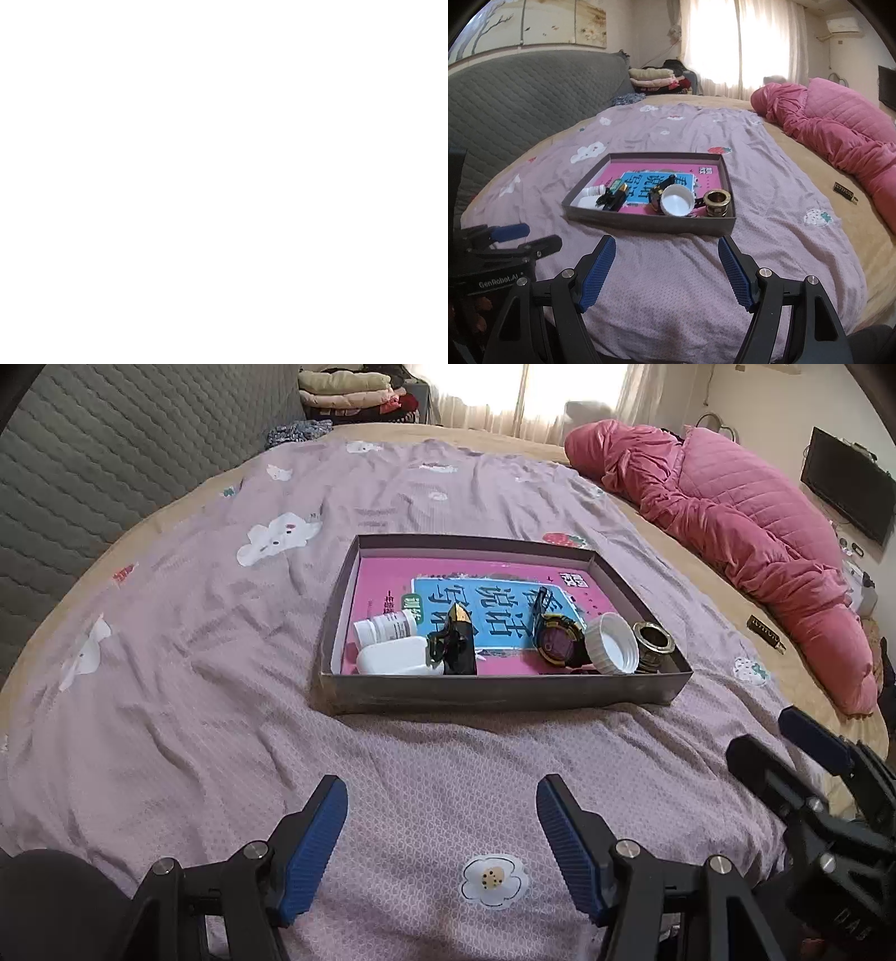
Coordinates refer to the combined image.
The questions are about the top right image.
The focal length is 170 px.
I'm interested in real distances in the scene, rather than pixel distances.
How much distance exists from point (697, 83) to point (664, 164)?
2.65m

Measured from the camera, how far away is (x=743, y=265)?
0.08 m

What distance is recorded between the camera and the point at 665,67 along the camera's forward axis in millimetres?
2354

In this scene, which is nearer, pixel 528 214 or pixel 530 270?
pixel 530 270

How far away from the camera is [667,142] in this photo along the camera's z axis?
1.901 feet

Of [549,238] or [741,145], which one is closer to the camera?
[549,238]

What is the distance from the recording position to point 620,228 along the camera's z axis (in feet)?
0.90

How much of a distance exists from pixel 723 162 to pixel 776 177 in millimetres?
148

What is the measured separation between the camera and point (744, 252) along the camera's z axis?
218 mm

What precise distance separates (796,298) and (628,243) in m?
0.24

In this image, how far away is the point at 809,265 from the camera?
7.25 inches

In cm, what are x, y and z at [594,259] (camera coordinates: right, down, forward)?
(-4.2, 4.2, 8.2)

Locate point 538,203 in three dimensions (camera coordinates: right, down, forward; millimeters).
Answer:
(-320, 47, 326)

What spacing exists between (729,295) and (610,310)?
148 millimetres

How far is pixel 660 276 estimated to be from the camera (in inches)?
8.11

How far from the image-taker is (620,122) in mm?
802

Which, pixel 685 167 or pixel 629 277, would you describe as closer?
pixel 629 277
